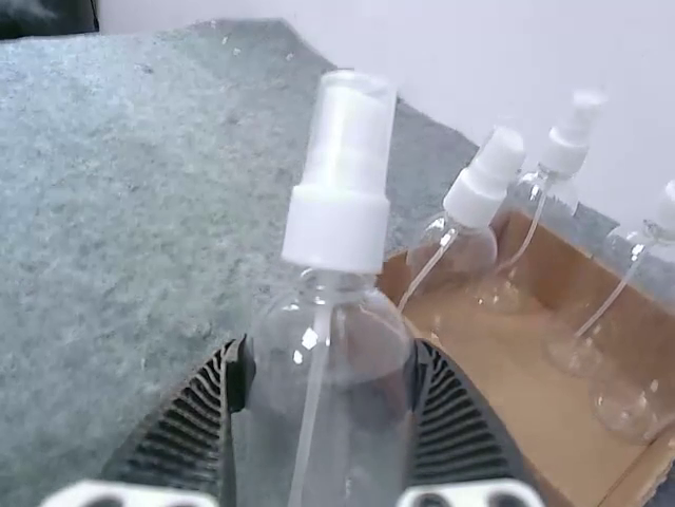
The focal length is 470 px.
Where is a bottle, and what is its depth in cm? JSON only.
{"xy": [454, 247], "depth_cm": 22.5}
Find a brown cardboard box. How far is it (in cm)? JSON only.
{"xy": [584, 467], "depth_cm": 25.7}
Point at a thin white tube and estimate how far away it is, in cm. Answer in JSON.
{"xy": [324, 312], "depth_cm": 10.9}
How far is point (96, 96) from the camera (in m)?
0.469
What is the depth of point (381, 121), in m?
0.107
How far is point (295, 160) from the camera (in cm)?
44.5
